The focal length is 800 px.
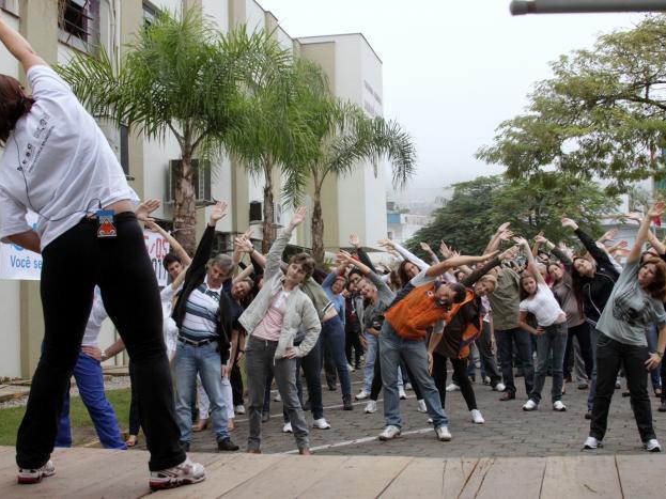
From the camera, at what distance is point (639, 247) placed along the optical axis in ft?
23.5

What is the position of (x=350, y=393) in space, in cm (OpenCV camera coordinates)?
(25, 209, 1164)

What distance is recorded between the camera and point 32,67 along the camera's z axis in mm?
3498

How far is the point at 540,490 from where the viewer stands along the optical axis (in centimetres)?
329

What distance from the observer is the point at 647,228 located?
23.4ft

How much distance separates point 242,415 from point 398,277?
298cm

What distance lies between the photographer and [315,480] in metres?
3.60

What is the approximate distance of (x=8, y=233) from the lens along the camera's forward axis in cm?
359

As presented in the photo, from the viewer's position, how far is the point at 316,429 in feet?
32.0

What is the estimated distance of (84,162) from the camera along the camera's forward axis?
335cm

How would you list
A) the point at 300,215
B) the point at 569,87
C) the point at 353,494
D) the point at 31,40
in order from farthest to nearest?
1. the point at 569,87
2. the point at 31,40
3. the point at 300,215
4. the point at 353,494

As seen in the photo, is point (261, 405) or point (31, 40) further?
point (31, 40)

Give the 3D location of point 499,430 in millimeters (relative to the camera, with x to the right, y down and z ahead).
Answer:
(1911, 2070, 9192)

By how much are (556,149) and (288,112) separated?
6.81 metres

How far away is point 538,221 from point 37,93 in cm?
3847

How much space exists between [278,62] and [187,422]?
904 cm

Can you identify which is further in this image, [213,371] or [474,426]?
[474,426]

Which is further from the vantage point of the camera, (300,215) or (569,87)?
(569,87)

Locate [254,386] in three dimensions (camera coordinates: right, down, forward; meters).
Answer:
(-0.73, 1.28, 7.50)

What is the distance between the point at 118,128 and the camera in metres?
14.9

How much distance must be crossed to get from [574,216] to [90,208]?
37278mm

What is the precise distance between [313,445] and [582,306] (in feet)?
15.4

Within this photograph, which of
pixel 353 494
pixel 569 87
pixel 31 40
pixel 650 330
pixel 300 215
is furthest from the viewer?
pixel 569 87
